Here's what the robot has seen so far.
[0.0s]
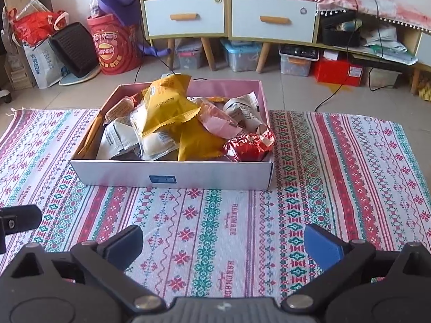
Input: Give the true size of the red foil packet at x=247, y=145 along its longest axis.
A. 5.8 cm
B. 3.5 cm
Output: A.
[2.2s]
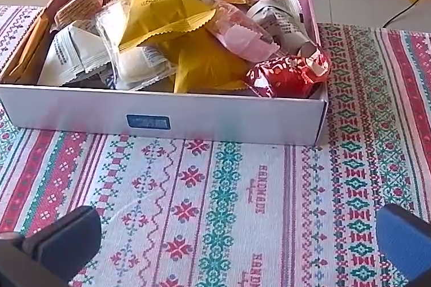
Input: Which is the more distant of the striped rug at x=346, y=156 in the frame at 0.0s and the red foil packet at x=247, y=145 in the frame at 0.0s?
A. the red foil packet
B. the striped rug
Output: B.
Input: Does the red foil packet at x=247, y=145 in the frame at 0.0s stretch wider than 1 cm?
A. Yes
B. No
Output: A.
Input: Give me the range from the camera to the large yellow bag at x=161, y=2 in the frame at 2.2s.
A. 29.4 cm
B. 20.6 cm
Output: A.
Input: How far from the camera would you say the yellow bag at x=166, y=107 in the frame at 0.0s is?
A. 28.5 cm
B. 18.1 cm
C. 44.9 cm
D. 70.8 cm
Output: A.
